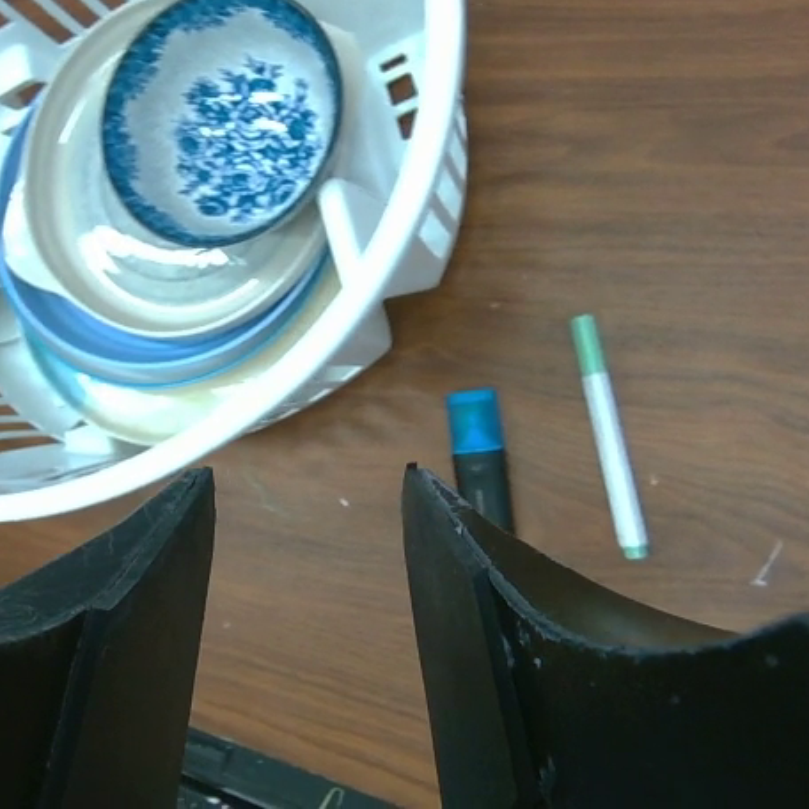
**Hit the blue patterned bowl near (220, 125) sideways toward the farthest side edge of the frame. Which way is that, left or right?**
right

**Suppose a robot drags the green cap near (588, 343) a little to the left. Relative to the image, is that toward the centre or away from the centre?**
toward the centre

